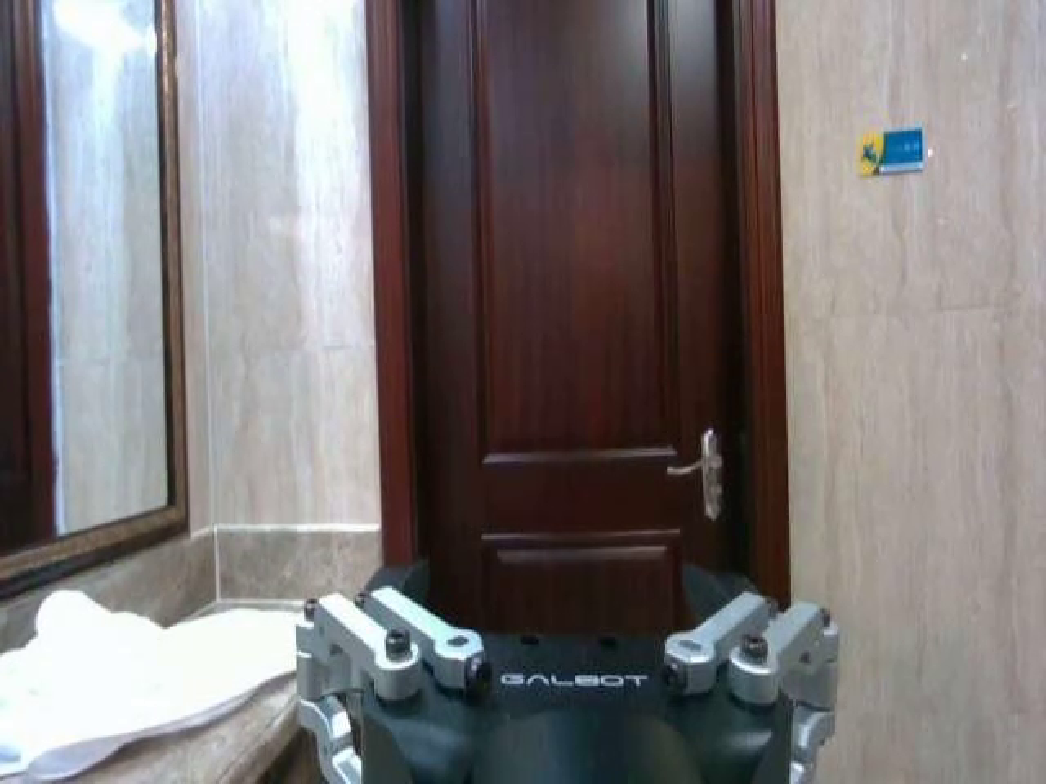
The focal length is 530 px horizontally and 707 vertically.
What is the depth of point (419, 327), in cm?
117.0
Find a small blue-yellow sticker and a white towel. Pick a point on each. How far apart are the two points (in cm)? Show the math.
Small blue-yellow sticker: at (894, 151), depth ~ 105.2 cm
White towel: at (103, 678), depth ~ 69.4 cm
Gap in the image plane ~ 143.7 cm
Depth gap = 105.2 - 69.4 = 35.8 cm
Total distance = sqrt(gap in the image plane**2 + depth gap**2) = sqrt(143.7**2 + 35.8**2) = 148.1 cm
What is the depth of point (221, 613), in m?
1.09
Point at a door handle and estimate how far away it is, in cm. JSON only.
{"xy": [710, 464], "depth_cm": 116.1}
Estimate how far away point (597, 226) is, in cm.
119.7
